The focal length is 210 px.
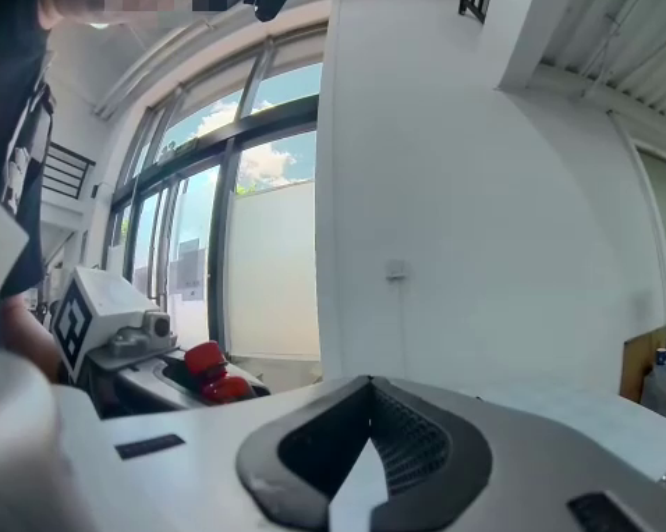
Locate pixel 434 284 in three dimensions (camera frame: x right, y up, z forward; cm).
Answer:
(44.8, -8.2, 86.2)

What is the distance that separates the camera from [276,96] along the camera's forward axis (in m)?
1.80

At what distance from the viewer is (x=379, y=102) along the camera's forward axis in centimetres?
109.8

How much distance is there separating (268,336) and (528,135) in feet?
6.94

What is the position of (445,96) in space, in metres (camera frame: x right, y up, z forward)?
(0.636, 1.070, 0.986)

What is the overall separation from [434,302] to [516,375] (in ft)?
1.82

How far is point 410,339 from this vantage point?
85.5cm

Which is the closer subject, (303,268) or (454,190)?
(454,190)

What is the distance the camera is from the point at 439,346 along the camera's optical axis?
81.1 cm

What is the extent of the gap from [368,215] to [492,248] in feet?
2.04

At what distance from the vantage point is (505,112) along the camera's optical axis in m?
0.86

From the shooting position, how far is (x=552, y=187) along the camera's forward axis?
73.1cm

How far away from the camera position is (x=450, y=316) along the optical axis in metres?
0.82

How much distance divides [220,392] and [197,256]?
74.99 inches

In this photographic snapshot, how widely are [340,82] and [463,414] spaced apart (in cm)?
175.3

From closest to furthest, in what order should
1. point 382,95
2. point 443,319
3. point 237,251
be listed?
1. point 443,319
2. point 382,95
3. point 237,251

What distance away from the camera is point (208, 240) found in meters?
1.68

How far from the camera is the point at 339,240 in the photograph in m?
1.02

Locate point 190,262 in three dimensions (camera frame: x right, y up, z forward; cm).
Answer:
(-124.0, 4.0, 171.8)

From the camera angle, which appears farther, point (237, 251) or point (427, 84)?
point (237, 251)

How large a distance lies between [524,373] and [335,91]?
1993mm

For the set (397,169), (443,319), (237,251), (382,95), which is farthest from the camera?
(237,251)

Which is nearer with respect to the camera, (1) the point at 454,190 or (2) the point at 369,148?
(1) the point at 454,190
